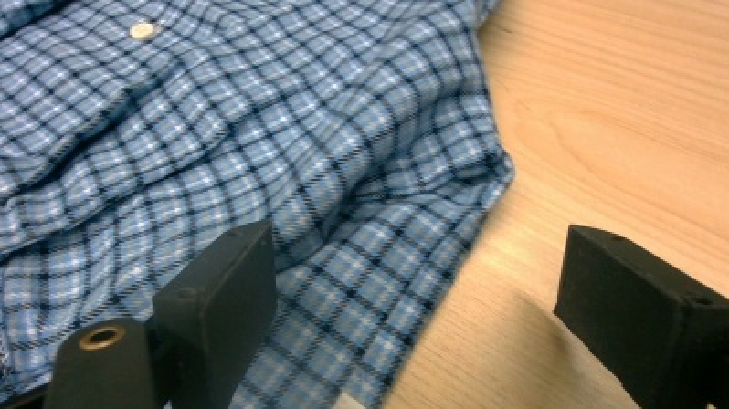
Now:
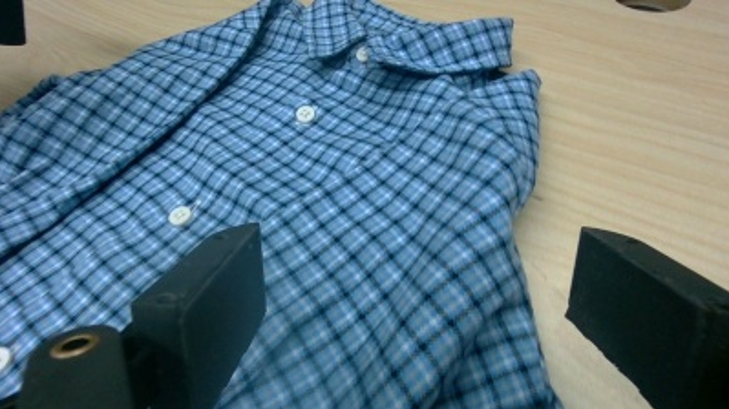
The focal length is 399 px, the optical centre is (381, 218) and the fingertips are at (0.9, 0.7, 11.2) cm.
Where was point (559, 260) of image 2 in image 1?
[522, 77]
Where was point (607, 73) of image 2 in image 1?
out of view
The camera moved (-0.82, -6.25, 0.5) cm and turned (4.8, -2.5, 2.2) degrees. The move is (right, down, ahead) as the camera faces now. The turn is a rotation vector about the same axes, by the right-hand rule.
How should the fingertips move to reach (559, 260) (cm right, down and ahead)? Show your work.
Match in image 1: (522, 77)
Lens distortion: small
Without the rotation = (522, 77) rotated by (-4.8, 2.5, -2.2) degrees = (533, 106)
Disparity in y = 106 - 260 = -154 px
Pixels from centre = 106 - 218 = -112 px
Depth = (focal length * move down - pixels from centre * move ahead) / disparity = (399 * (-6.25) - (-112) * 0.5) / (-154) = (-2493.75 - (-56)) / (-154) = -2437.75 / (-154) = 15.8 cm
Right of the camera = (x - centre x) * depth / focal length = (559 - 381) * 15.8 / 399 = 7.0 cm
Down from the camera = (y - centre y) * depth / focal length = (260 - 218) * 15.8 / 399 = 1.7 cm
Offset = (right, down, depth) - fingertips = (7.0, 1.7, 15.8) - (0.9, 0.7, 11.2) = (6.1, 1.0, 4.6) cm
Would closing now pinch that exact spot? no
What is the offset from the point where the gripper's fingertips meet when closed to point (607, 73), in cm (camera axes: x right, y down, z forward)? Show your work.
Match in image 1: out of view, so can't triangulate
Depth by eye: about 22.8 cm
Right of the camera: about 13.1 cm
Down from the camera: about -8.4 cm
Offset = (right, down, depth) - fingertips = (13.1, -8.4, 22.8) - (0.9, 0.7, 11.2) = (12.2, -9.1, 11.6) cm
Would closing now pinch that exact spot? no
